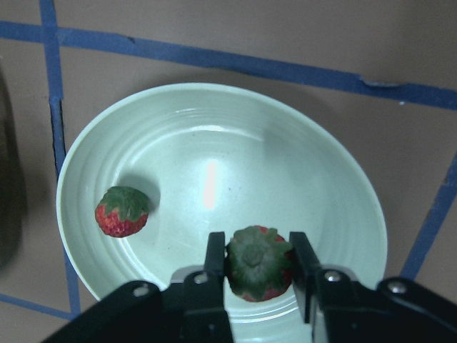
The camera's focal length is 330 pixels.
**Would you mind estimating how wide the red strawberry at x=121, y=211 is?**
31 mm

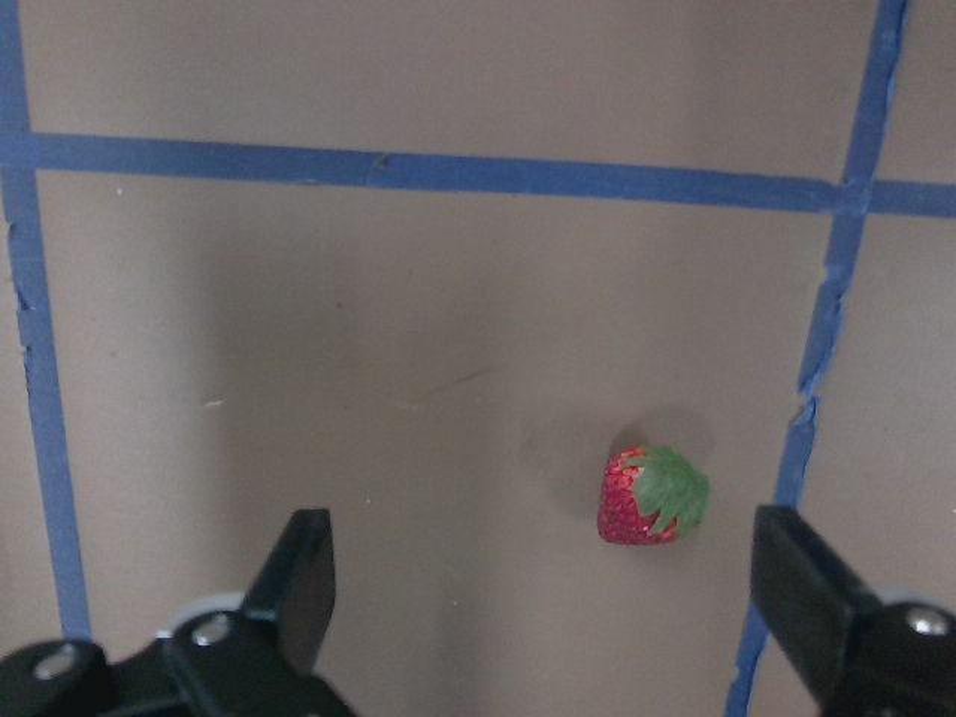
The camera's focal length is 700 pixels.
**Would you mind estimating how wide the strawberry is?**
31 mm

